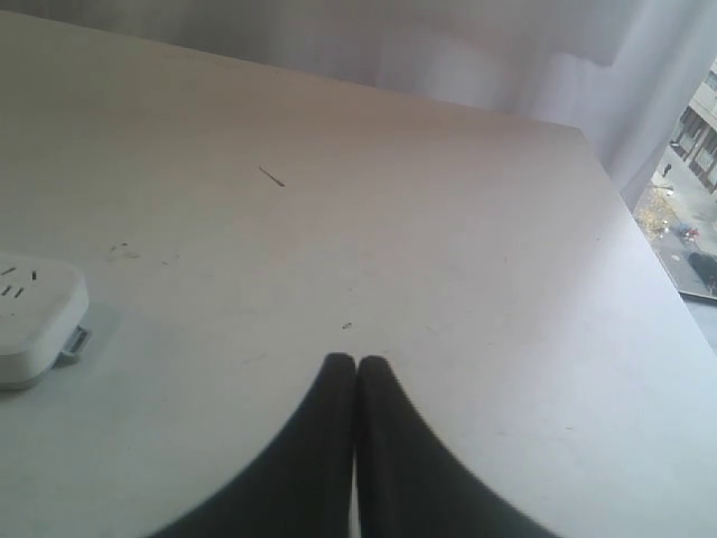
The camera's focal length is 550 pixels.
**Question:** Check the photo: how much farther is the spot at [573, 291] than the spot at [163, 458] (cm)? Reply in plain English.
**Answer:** About 15.0 cm.

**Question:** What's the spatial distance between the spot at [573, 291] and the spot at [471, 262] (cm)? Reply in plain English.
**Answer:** Somewhere around 7.5 cm.

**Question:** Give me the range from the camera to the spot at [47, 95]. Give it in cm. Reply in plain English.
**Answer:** I'd estimate 50.5 cm.

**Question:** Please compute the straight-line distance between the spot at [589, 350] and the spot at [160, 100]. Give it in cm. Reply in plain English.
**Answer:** About 43.8 cm.

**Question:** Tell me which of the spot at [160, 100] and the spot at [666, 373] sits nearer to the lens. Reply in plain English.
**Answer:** That's the spot at [666, 373].

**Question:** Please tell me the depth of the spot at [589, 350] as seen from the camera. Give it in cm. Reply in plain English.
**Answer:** The spot at [589, 350] sits about 35.3 cm away.

